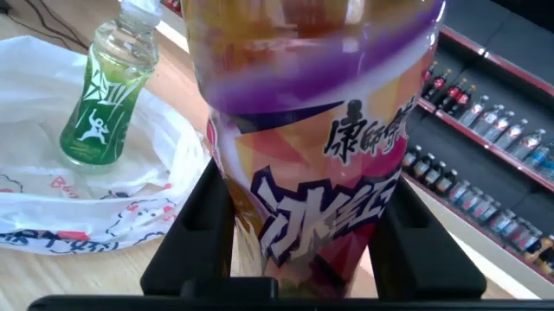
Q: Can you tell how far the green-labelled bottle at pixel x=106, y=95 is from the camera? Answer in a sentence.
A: The distance between the camera and the green-labelled bottle at pixel x=106, y=95 comes out to 30.1cm.
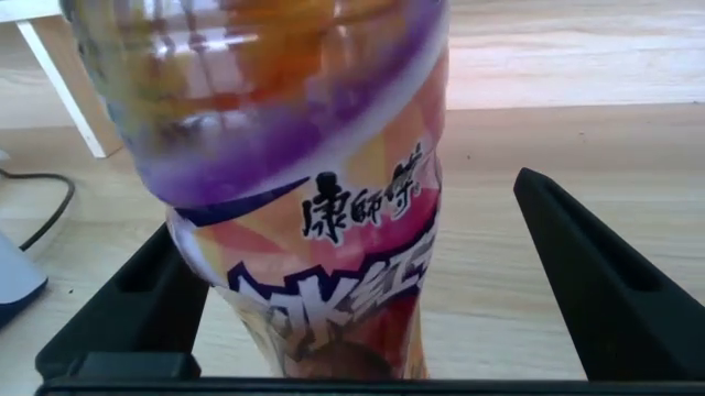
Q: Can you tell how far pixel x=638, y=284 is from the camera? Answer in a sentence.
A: The distance between the camera and pixel x=638, y=284 comes out to 7.8cm.
